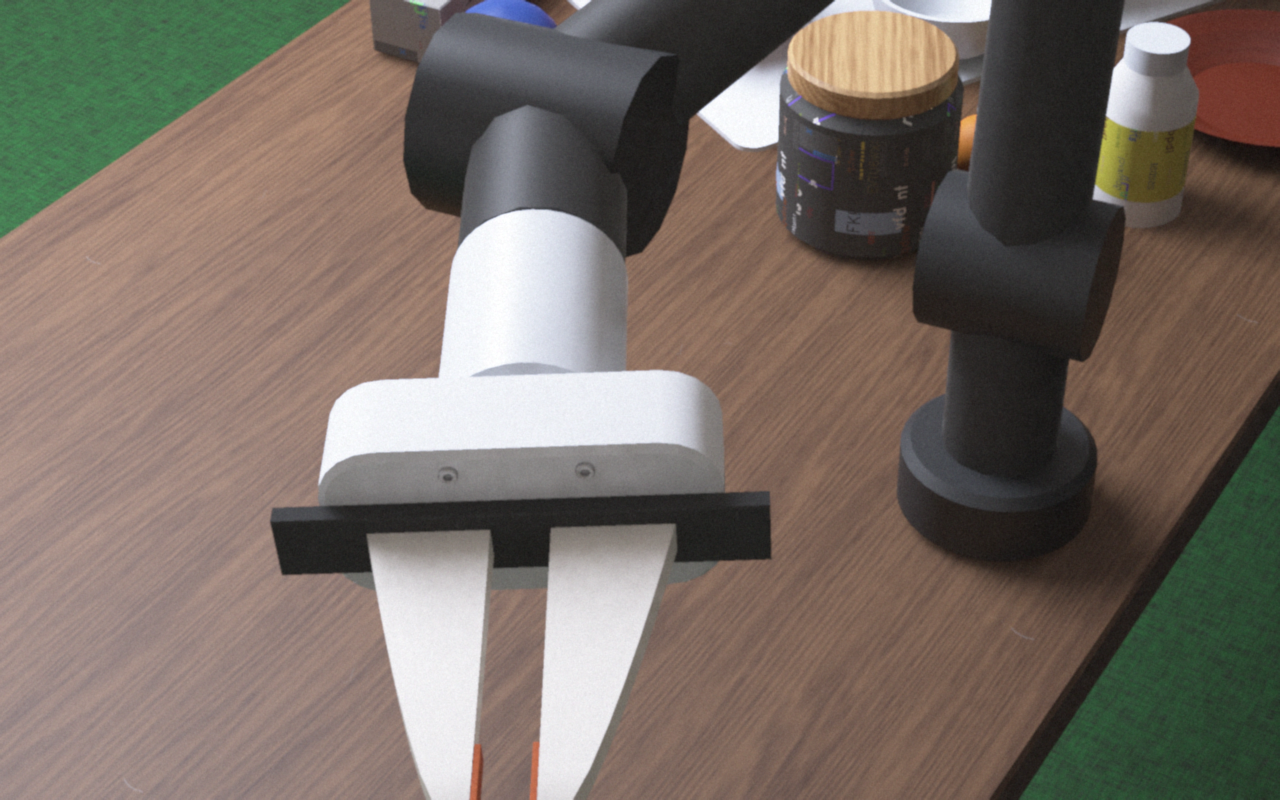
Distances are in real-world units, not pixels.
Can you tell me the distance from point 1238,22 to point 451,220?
0.458 m

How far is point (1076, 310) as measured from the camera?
0.890 m

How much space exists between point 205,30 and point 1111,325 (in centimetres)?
197.6

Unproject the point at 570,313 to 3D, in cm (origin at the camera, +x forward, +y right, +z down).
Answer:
(61.7, -1.8, -2.3)

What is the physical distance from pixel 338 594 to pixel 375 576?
1.299ft

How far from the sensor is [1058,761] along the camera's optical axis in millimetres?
1918

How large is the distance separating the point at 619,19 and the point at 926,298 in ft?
0.817

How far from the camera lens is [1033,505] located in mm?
953

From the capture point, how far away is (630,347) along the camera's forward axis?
1.092 metres

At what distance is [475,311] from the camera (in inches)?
24.46

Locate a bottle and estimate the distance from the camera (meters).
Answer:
(1149, 127), 1.129 meters

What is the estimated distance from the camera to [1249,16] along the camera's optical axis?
129.5cm

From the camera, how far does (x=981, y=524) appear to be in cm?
95.8

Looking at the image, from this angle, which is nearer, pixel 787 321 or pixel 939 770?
pixel 939 770

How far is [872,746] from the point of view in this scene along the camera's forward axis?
2.929 ft

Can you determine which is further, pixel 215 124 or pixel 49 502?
pixel 215 124

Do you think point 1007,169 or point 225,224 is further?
point 225,224

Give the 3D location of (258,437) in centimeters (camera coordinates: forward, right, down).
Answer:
(104.2, -17.1, 1.7)
